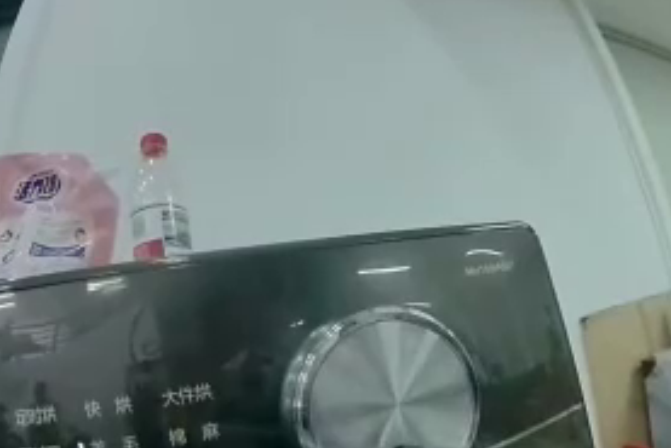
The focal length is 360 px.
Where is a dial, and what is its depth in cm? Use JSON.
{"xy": [376, 378], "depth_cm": 10.3}
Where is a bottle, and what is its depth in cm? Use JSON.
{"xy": [161, 228], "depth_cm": 34.0}
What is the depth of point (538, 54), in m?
1.357
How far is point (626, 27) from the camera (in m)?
1.941
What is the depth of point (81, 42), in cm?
81.0
